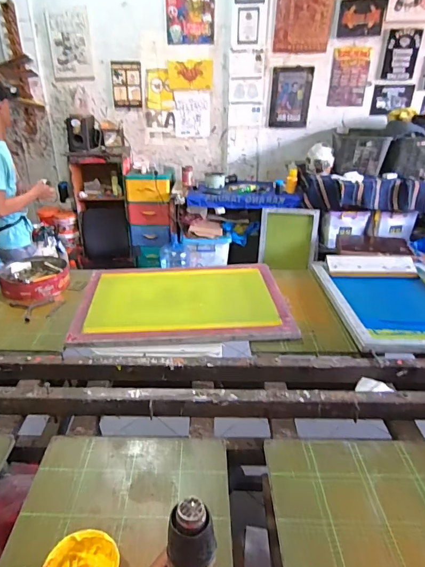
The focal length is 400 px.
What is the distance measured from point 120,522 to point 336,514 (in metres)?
0.403

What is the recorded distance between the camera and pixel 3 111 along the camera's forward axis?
198.4cm

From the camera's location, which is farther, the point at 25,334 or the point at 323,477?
the point at 25,334

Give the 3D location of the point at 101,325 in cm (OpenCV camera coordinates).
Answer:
(-35.9, 13.7, 126.7)

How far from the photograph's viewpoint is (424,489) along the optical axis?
787 mm

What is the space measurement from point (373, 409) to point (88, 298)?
972 millimetres

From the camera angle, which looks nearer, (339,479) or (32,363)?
(339,479)

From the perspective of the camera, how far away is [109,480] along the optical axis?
30.98 inches

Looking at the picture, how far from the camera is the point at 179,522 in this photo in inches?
19.02

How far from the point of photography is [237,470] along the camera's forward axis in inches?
57.45

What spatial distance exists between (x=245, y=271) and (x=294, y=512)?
100.6cm

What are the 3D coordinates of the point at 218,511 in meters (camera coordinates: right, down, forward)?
(0.011, 0.426, 0.720)

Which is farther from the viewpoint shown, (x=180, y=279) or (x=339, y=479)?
(x=180, y=279)

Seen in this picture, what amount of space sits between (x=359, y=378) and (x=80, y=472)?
73.4 centimetres

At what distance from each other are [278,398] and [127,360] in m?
0.420

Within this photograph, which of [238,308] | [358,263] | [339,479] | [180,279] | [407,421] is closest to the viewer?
[339,479]

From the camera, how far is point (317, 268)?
1.669 meters

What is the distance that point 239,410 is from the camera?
3.087 feet

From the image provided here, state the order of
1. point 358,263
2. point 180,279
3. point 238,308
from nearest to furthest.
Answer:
point 238,308
point 180,279
point 358,263

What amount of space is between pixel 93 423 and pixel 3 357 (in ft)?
1.160

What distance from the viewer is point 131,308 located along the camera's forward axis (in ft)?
4.502

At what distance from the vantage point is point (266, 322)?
1269 millimetres

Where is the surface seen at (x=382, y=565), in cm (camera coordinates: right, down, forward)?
(28.7, 47.8, 66.5)
